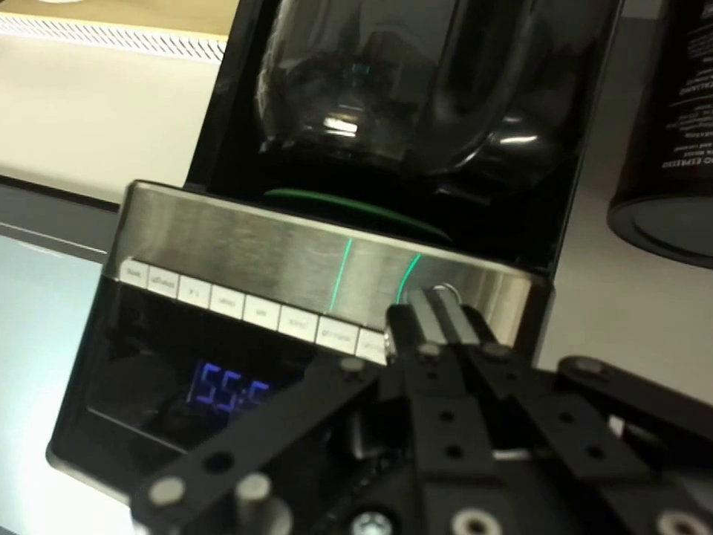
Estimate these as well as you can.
the lit blue clock near 230,388 distance from the point at 249,313 (millimeters) = 31
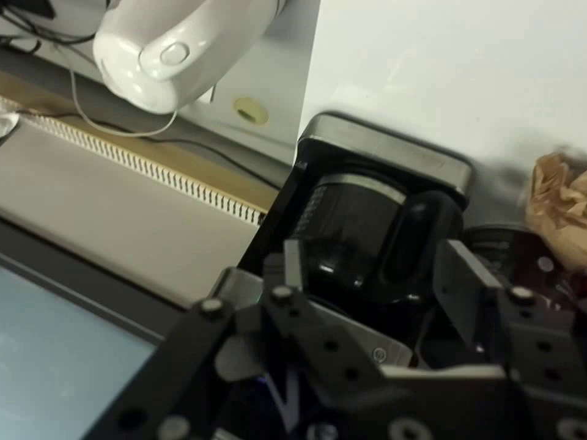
the point at 137,379 distance from the point at 56,252 (millimeters) = 766
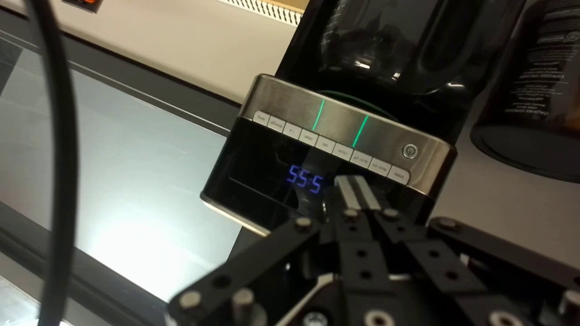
the round power button near 410,151 distance from the point at 282,97 (millimeters) = 120
